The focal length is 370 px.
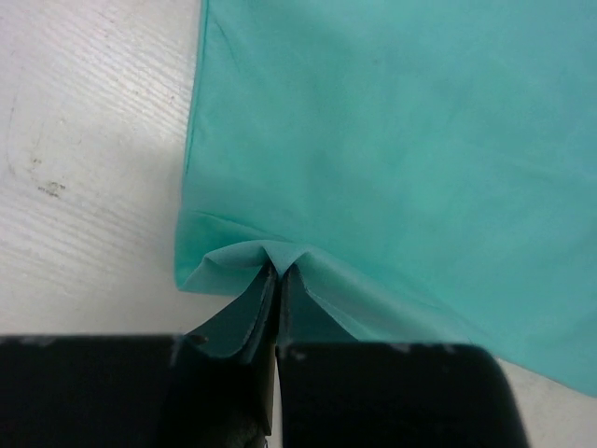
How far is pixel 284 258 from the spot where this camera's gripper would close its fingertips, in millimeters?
16

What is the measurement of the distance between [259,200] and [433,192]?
98 millimetres

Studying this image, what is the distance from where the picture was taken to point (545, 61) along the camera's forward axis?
8.34 inches

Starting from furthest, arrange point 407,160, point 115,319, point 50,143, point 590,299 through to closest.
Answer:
point 590,299 → point 407,160 → point 115,319 → point 50,143

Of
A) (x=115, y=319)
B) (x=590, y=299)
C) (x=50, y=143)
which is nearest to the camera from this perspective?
(x=50, y=143)

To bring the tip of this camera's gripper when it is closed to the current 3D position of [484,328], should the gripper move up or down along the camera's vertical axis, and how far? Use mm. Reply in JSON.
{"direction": "down", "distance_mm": 47}

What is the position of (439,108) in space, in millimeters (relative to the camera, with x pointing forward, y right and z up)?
(196, 77, 64)

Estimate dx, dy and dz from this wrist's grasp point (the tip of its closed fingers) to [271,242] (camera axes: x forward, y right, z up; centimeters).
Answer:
(2.8, -0.7, 1.0)

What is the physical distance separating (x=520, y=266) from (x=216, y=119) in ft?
0.67

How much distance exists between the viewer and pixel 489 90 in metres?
0.20

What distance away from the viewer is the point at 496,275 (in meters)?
0.23

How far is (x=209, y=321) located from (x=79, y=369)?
2.23 inches

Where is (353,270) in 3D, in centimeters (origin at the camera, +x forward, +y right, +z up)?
(19.6, 3.0, -2.2)

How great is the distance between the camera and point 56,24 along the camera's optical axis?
0.14 metres

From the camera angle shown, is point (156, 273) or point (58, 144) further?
point (156, 273)

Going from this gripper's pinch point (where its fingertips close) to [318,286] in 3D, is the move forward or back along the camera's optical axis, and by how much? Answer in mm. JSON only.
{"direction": "forward", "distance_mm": 41}

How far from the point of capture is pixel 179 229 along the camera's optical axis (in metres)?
0.17

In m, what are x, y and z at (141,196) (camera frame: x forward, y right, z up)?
(0.161, -0.068, 0.014)

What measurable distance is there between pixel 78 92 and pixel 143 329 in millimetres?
106

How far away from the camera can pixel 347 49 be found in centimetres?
17.5

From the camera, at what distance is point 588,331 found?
0.26 m

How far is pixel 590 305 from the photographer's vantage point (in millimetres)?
257

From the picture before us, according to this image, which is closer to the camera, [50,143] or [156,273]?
[50,143]

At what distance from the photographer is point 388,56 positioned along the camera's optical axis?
0.18 m

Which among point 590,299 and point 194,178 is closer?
point 194,178

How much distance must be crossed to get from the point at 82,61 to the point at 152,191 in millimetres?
58

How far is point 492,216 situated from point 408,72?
3.91 inches
